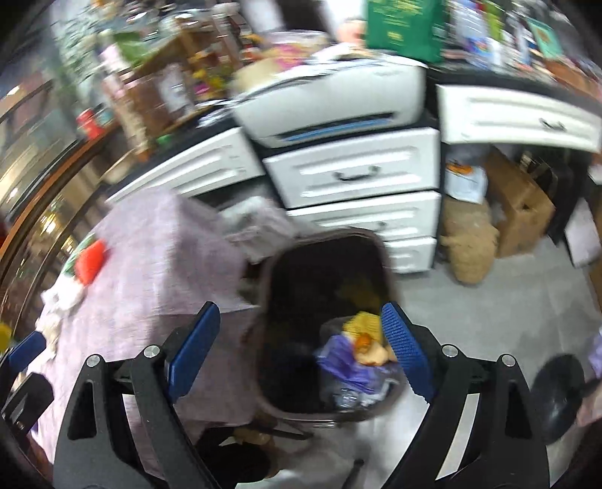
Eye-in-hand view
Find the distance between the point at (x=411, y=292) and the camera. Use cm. about 81.1 centimeters
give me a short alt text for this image Robot gripper over an open trash bin in a cluttered room
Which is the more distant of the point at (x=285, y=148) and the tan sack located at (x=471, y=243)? the tan sack located at (x=471, y=243)
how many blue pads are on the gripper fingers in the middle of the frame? two
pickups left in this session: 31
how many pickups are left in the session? 31 pickups
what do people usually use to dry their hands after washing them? a towel
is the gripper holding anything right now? No, the gripper is open with nothing between its fingers.
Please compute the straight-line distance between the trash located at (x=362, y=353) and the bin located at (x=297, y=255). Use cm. about 27.5 centimeters
